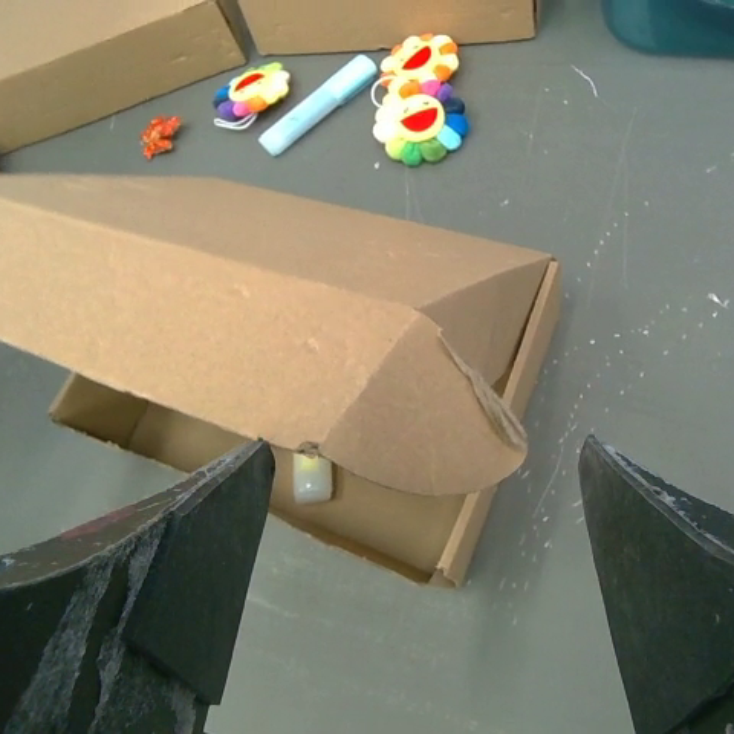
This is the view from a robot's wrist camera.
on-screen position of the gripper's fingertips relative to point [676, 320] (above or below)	below
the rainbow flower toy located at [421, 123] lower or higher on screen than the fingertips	higher
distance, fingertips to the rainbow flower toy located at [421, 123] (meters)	0.376
